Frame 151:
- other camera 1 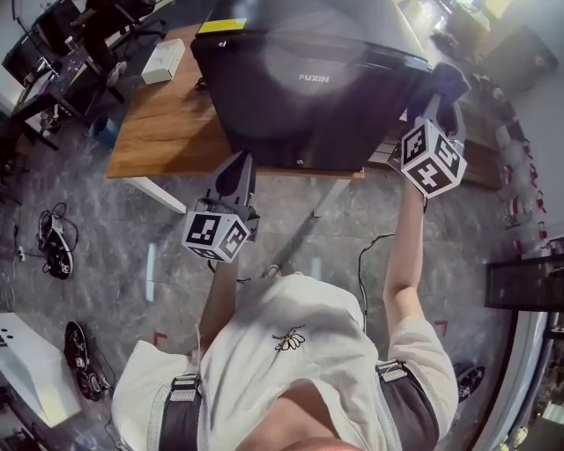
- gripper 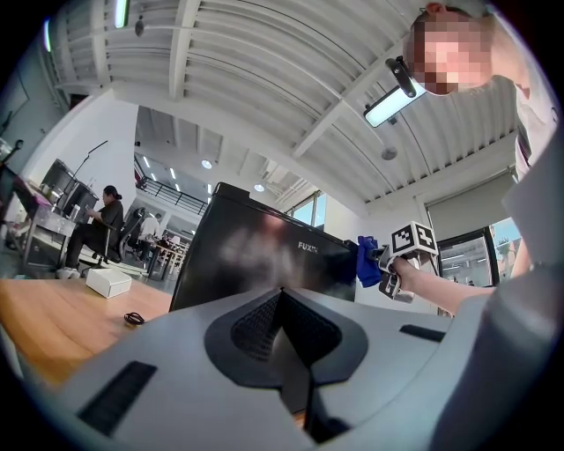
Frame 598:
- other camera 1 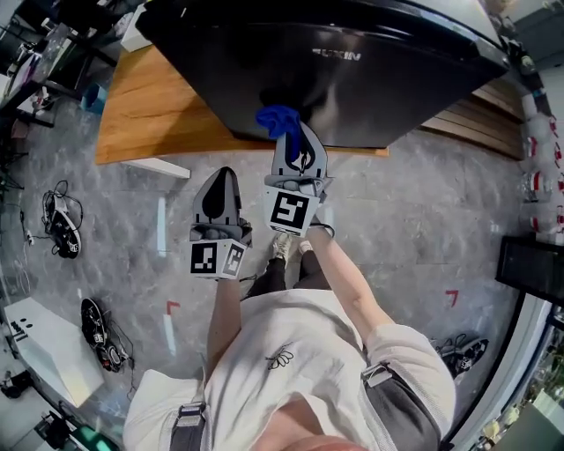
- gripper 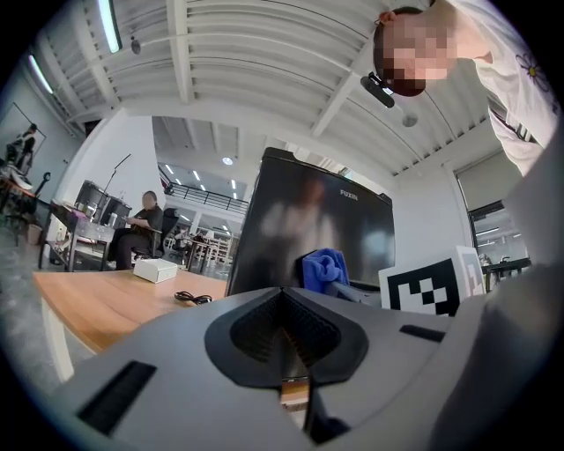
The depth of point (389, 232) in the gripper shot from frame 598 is 31cm.
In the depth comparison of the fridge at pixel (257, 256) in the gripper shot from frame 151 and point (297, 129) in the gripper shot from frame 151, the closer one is the fridge at pixel (257, 256) in the gripper shot from frame 151.
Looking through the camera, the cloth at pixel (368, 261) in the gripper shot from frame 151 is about 34cm away.
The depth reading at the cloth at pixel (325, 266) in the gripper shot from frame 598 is 20cm.
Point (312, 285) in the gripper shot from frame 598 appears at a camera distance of 20cm.
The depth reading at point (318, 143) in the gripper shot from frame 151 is 171cm.
